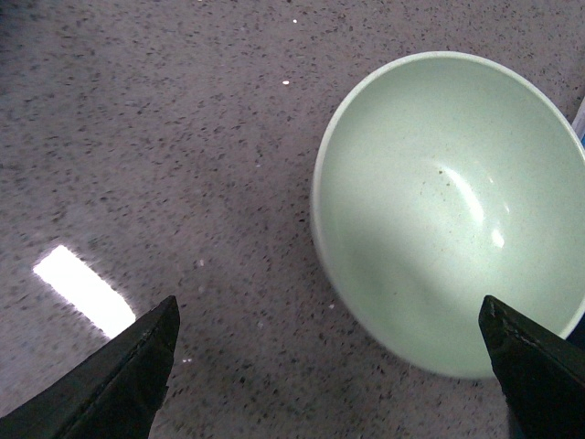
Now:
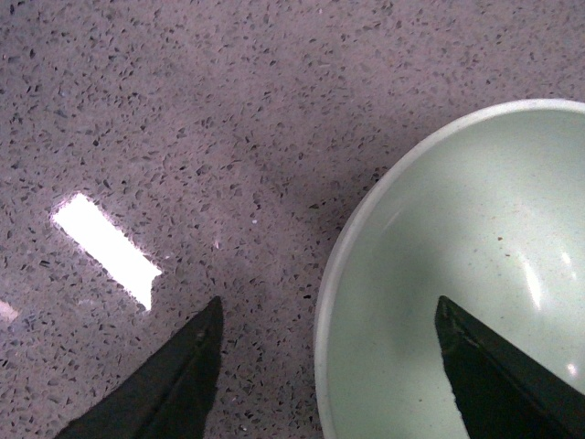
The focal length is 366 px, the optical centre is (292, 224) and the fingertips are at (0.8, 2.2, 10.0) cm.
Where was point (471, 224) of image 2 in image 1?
[417, 162]
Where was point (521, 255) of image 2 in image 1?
[458, 183]
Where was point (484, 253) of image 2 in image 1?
[431, 184]
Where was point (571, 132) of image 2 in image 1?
[467, 76]
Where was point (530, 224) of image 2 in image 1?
[460, 158]
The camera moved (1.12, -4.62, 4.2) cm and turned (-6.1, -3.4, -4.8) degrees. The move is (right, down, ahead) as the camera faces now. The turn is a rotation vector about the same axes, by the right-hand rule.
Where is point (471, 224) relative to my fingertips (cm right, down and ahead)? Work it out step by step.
Same point in image 1: (417, 162)
Lens distortion: small
Without the rotation = (417, 162) rotated by (6.1, 3.4, 4.8) degrees = (452, 131)
Shift in y = 131 - 224 = -93 px
Pixels from centre = 131 - 224 = -93 px
Depth = (focal length * move down - pixels from centre * move ahead) / shift = (366 * (-4.62) - (-93) * 4.2) / (-93) = (-1690.92 - (-390.6)) / (-93) = -1300.32 / (-93) = 14.0 cm
Right of the camera = (x - centre x) * depth / focal length = (471 - 292) * 14.0 / 366 = 6.8 cm
Down from the camera = (y - centre y) * depth / focal length = (224 - 224) * 14.0 / 366 = 0.0 cm
Offset = (right, down, depth) - fingertips = (6.8, 0.0, 14.0) - (0.8, 2.2, 10.0) = (6.0, -2.2, 4.0) cm
Between the fingers? no
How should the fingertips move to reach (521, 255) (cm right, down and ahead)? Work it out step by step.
Same point in image 1: (458, 183)
Lens distortion: small
Without the rotation = (458, 183) rotated by (6.1, 3.4, 4.8) degrees = (493, 157)
Shift in y = 157 - 255 = -98 px
Pixels from centre = 157 - 224 = -67 px
Depth = (focal length * move down - pixels from centre * move ahead) / shift = (366 * (-4.62) - (-67) * 4.2) / (-98) = (-1690.92 - (-281.4)) / (-98) = -1409.52 / (-98) = 14.4 cm
Right of the camera = (x - centre x) * depth / focal length = (521 - 292) * 14.4 / 366 = 9.0 cm
Down from the camera = (y - centre y) * depth / focal length = (255 - 224) * 14.4 / 366 = 1.2 cm
Offset = (right, down, depth) - fingertips = (9.0, 1.2, 14.4) - (0.8, 2.2, 10.0) = (8.2, -1.0, 4.4) cm
Between the fingers? no
